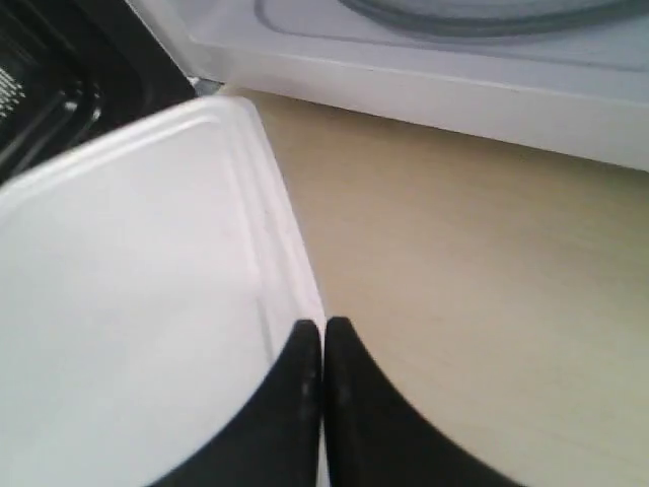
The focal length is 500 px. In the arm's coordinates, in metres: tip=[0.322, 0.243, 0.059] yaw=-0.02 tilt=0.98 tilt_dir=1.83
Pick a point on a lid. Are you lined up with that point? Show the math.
Lid: at (131, 305)
Spot straight below the gripper: (392, 417)
Gap right in the picture ≈ -0.111 m
Gap up in the picture ≈ 0.050 m
Picture right, in the arm's axes = (cos(yaw), sin(yaw)) = (cos(-0.02), sin(-0.02)) = (1.000, -0.020)
Picture up, in the arm's axes = (-sin(yaw), cos(yaw)) = (0.020, 1.000)
Move = gap right × picture right + gap up × picture up = -0.111 × (1.000, -0.020) + 0.050 × (0.020, 1.000) = (-0.110, 0.052) m
Goal = tip + move = (0.322, 0.243) + (-0.110, 0.052) = (0.212, 0.295) m
Length of the move = √((-0.110)² + 0.052²) = 0.122 m
Lined up (within 0.02 m)? 0.122 ≥ 0.02, so no
